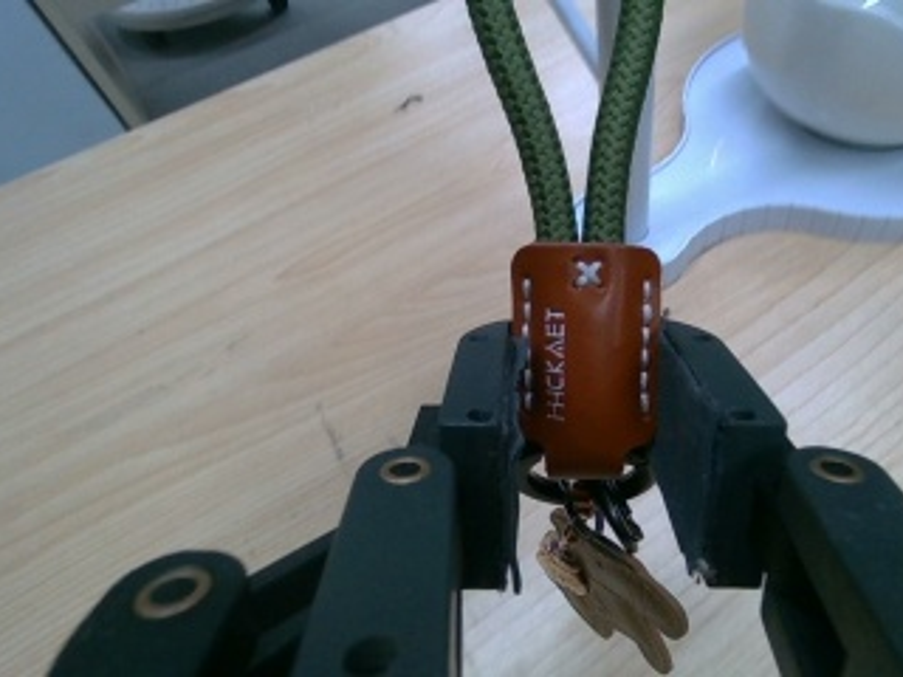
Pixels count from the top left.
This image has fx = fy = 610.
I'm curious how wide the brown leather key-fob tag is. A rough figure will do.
2 cm
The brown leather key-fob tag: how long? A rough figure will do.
3 cm
